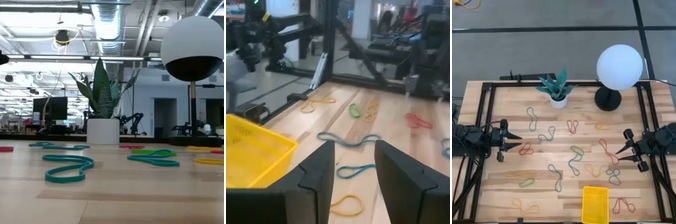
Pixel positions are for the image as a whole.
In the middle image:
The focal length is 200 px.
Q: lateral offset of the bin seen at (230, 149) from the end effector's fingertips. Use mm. 187 mm left
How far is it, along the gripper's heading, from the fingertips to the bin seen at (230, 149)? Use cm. 19.7 cm
